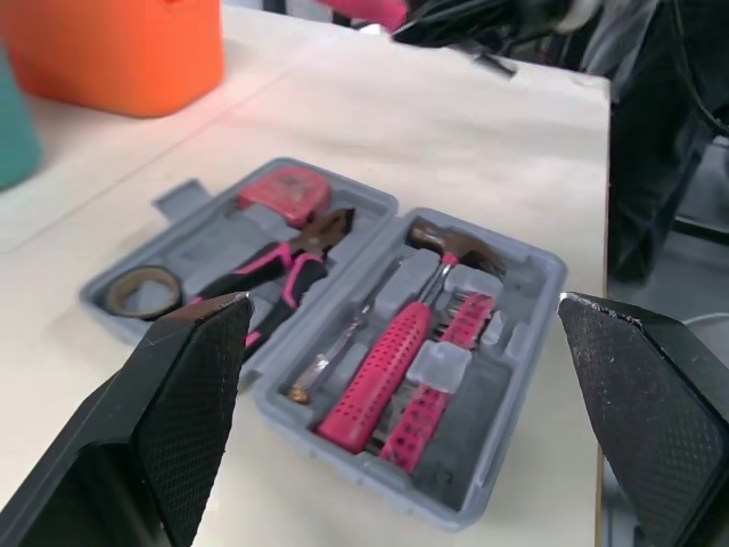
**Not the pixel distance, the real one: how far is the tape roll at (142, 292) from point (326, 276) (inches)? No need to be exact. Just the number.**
4

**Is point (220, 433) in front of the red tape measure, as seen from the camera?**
yes

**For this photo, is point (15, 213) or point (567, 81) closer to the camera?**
point (15, 213)

